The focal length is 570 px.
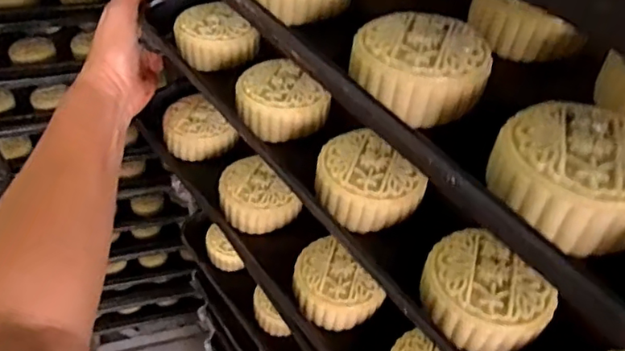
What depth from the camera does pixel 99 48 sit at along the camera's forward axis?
0.454 meters

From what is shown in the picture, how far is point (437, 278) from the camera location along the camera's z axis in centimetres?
29.6

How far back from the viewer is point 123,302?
4.544ft

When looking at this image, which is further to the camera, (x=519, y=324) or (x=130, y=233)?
(x=130, y=233)

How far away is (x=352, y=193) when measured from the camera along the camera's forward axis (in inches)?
13.13

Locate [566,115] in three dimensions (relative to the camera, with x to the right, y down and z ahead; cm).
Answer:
(10.6, -2.5, 23.9)

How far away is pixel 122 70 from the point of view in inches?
17.92

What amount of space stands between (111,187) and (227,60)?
0.429 feet

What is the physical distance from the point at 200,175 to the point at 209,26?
0.447 ft

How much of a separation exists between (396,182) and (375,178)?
0.042 ft

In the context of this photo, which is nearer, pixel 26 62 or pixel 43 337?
pixel 43 337

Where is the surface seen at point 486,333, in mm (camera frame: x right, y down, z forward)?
(86, 78, 281)

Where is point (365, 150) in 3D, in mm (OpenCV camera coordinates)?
(33, -15, 354)

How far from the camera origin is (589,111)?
24.3 cm

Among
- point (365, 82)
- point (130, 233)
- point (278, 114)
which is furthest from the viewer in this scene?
point (130, 233)

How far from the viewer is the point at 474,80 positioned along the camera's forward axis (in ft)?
0.868

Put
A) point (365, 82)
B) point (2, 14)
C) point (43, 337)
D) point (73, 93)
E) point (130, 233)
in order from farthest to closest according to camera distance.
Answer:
point (130, 233)
point (2, 14)
point (73, 93)
point (43, 337)
point (365, 82)

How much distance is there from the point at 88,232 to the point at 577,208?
0.313m

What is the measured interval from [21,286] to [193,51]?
210mm

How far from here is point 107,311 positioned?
1.370 m

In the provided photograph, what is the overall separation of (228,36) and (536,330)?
303 mm

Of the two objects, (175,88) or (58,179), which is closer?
(58,179)

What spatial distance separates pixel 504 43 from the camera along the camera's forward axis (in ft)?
1.038
